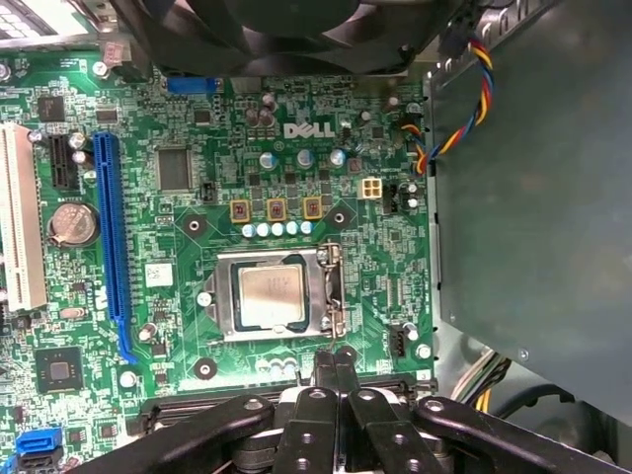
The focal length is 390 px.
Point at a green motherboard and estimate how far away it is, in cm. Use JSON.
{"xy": [277, 172], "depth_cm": 20.5}
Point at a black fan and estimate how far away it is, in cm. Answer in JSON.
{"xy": [211, 39], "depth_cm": 13.6}
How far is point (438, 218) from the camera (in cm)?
22.3
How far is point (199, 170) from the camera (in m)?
0.201
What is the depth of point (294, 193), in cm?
20.6
